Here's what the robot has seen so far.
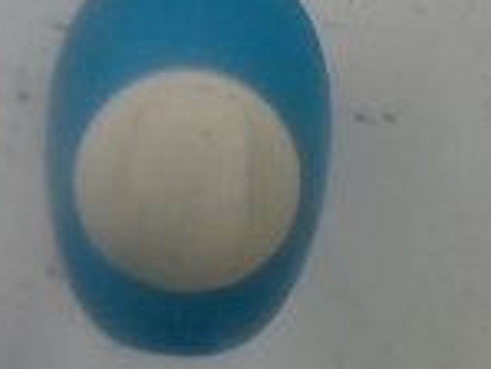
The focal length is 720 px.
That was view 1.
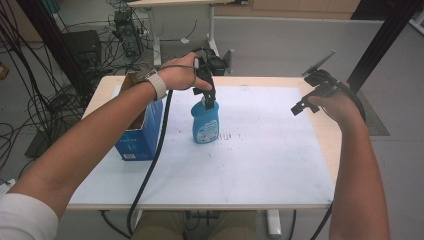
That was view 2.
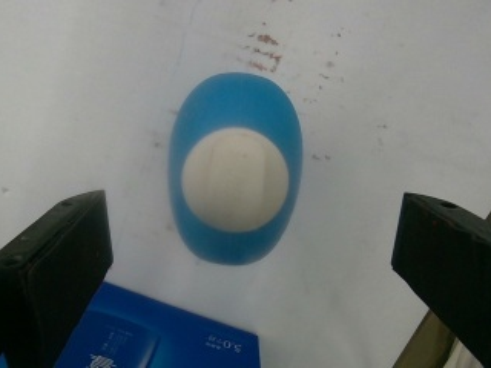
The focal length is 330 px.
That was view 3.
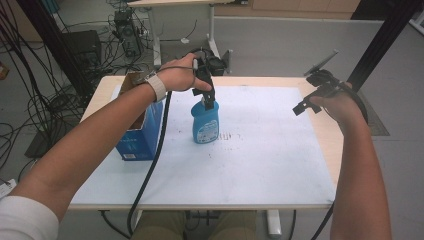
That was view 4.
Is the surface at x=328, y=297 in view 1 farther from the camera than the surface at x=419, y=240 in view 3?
yes
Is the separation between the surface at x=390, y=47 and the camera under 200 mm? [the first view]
no
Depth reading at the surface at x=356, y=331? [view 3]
339 mm
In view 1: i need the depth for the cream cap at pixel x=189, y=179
99 mm
